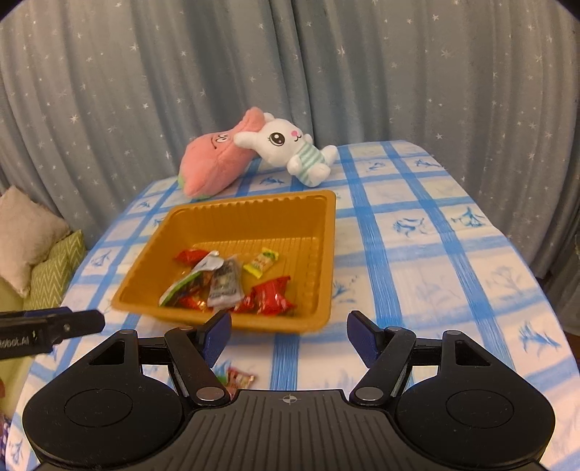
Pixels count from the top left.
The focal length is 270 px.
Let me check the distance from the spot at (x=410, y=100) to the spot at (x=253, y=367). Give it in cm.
75.8 cm

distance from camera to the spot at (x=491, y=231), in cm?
33.3 cm

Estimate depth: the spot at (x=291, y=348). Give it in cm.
27.6 cm

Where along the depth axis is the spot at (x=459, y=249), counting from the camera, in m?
0.326 m

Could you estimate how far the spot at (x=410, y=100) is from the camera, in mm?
627 mm

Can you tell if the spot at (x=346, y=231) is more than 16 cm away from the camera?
yep

